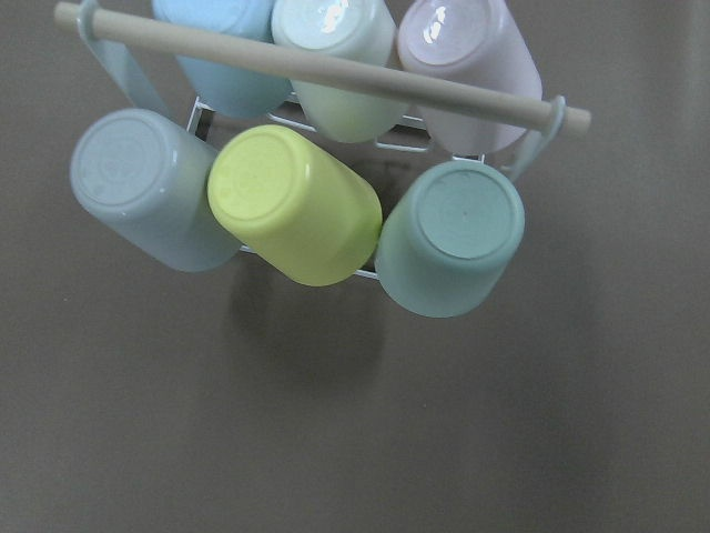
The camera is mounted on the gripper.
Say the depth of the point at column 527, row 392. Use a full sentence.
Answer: The range from the camera to the point at column 527, row 392 is 381mm.
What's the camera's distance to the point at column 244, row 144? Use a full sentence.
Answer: The z-distance from the camera to the point at column 244, row 144 is 247mm.
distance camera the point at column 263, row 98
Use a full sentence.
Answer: Along the camera's viewing axis, the point at column 263, row 98 is 293mm out.
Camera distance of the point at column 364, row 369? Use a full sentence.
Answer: The camera sees the point at column 364, row 369 at a depth of 381mm.
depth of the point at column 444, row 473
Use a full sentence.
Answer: The distance between the lens and the point at column 444, row 473 is 368mm.
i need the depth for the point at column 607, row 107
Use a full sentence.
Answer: The estimated depth of the point at column 607, row 107 from the camera is 426mm.
